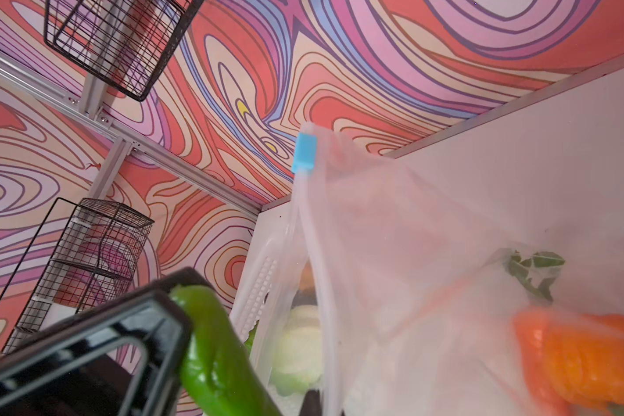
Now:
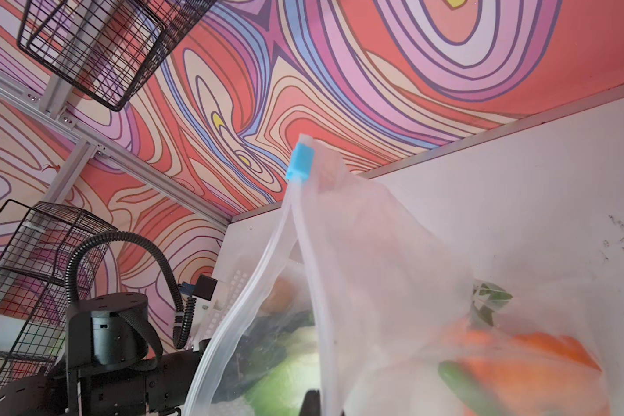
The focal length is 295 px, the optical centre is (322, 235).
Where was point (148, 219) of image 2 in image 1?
[183, 211]
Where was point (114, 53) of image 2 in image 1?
[138, 45]
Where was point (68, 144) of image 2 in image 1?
[106, 143]
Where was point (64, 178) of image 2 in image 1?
[105, 175]
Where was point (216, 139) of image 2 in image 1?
[242, 127]
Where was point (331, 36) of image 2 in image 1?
[353, 2]
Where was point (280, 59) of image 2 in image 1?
[300, 35]
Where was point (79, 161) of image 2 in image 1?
[117, 159]
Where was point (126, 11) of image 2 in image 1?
[145, 0]
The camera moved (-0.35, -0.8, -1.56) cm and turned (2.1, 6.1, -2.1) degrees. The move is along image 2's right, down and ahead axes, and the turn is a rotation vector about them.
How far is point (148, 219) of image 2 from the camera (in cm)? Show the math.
Same point in image 1: (183, 211)
Lens distortion: small
Corrected for the turn = (183, 211) rotated by (-2.1, -6.1, 2.1) degrees = (144, 215)
Shift in x = 144 − 148 = -4 px, too small to triangulate
Depth ≈ 77.4 cm
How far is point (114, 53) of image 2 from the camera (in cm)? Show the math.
Same point in image 1: (138, 45)
Lens distortion: small, but non-square pixels can throw off triangulation
Depth ≈ 46.2 cm
